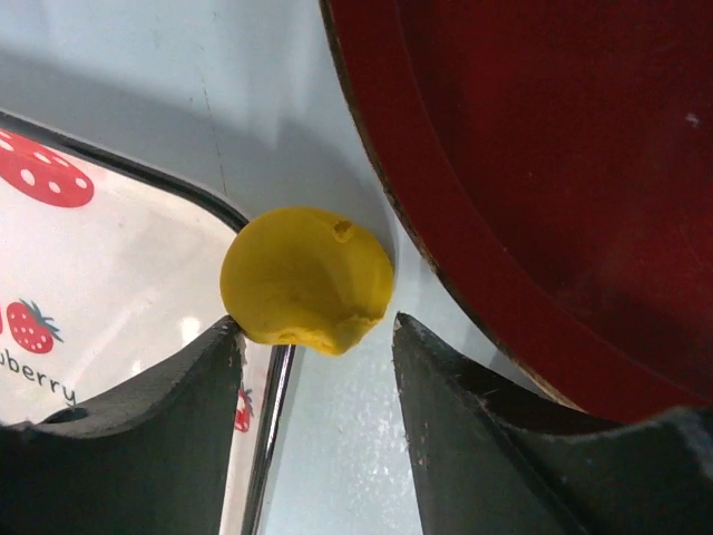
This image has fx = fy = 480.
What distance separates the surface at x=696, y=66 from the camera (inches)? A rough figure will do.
4
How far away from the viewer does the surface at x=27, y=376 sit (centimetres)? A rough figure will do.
27
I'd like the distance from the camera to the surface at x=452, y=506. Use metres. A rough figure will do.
0.08
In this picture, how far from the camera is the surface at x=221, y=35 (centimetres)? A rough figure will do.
14
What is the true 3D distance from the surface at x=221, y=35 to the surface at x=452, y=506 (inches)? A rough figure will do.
5
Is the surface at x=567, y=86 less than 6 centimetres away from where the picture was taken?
no
